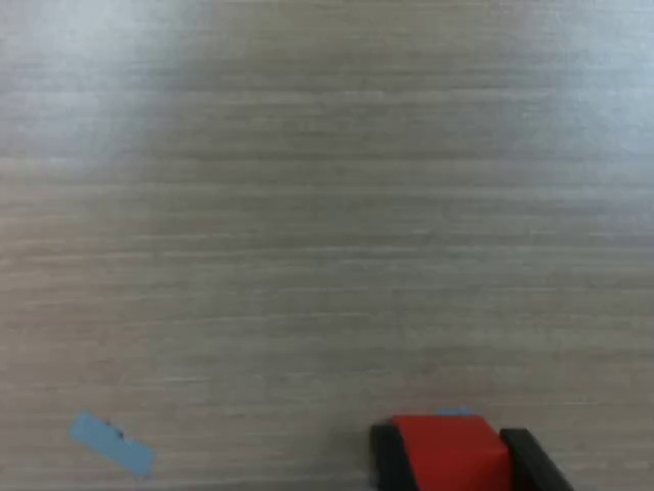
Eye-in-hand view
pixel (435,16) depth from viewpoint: 7 in.
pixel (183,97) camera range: 6 in.
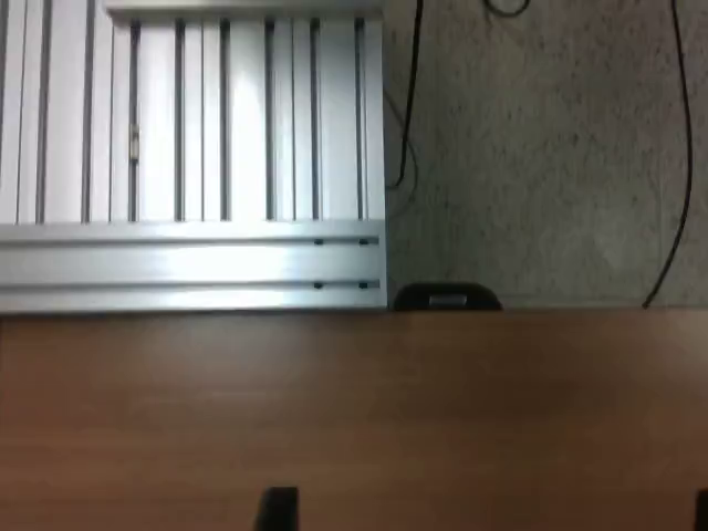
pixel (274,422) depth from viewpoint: 19 in.
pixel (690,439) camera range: 19 in.
